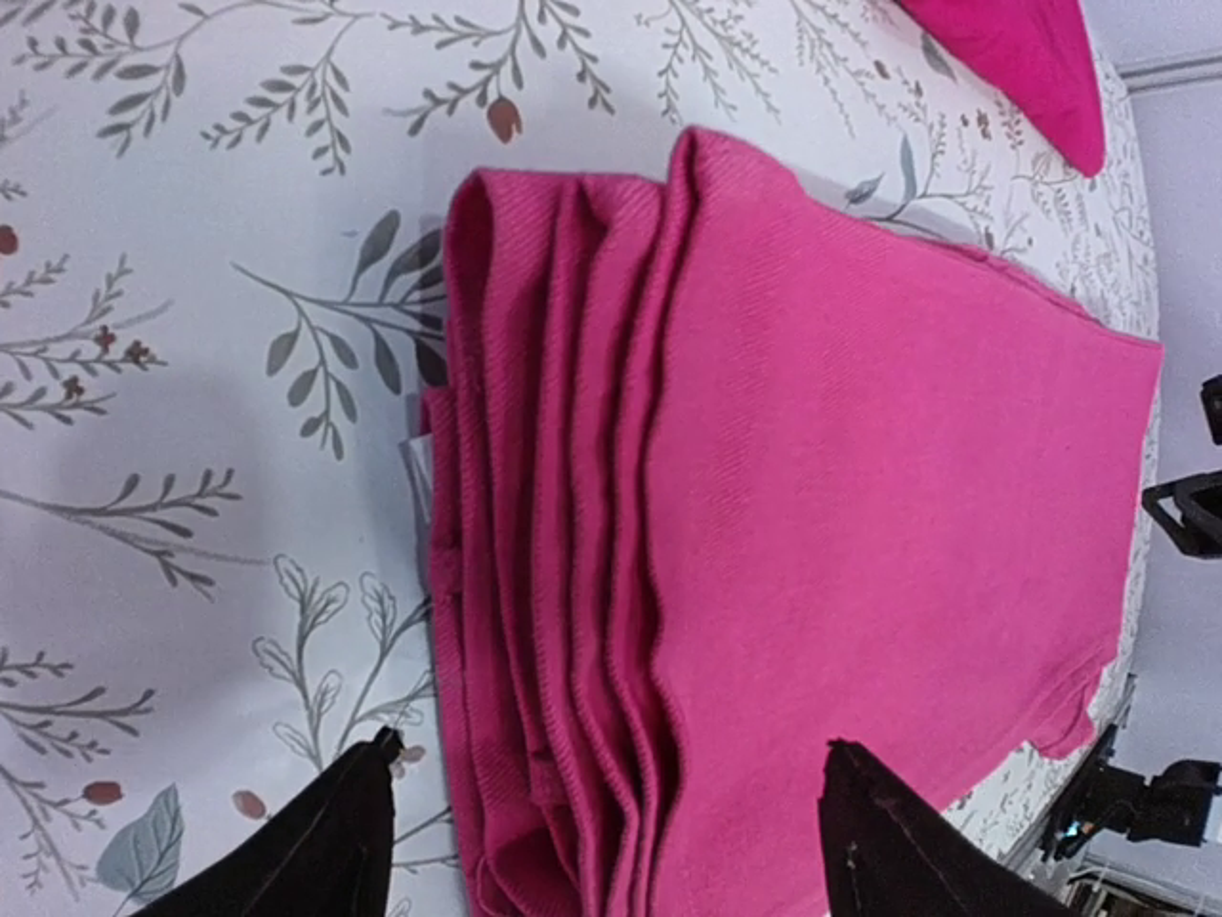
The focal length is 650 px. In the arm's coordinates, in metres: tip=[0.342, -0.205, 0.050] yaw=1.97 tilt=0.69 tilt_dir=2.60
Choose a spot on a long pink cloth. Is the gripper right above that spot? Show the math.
Long pink cloth: at (791, 467)
Spot straight below the gripper: (550, 734)
Error right in the image ≈ 0.063 m
Error up in the image ≈ 0.045 m
Image right, in the arm's axes = (cos(yaw), sin(yaw)) = (cos(1.97), sin(1.97)) = (-0.389, 0.921)
Image up, in the arm's axes = (-sin(yaw), cos(yaw)) = (-0.921, -0.389)
Move = error right × image right + error up × image up = 0.063 × (-0.389, 0.921) + 0.045 × (-0.921, -0.389) = (-0.066, 0.041) m
Target = tip + move = (0.342, -0.205) + (-0.066, 0.041) = (0.276, -0.164) m
Distance to move = √((-0.066)² + 0.041²) = 0.078 m
Lined up (within 0.02 m)? 0.078 ≥ 0.02, so no
